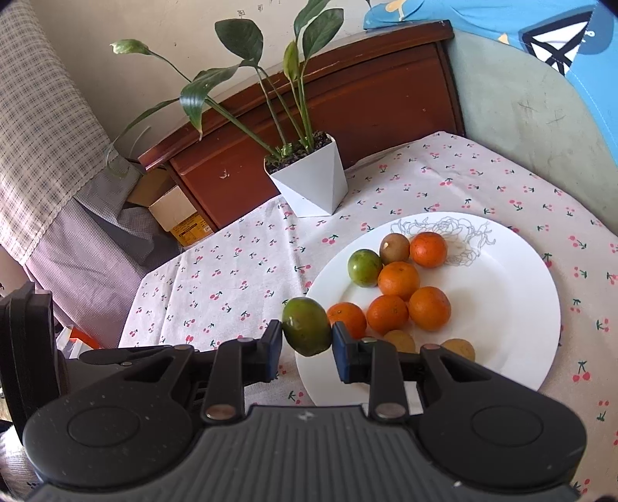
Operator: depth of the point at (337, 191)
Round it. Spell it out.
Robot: Thirty-five centimetres
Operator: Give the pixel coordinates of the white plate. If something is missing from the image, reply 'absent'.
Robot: (502, 309)
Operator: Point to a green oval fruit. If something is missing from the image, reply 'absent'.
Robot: (307, 326)
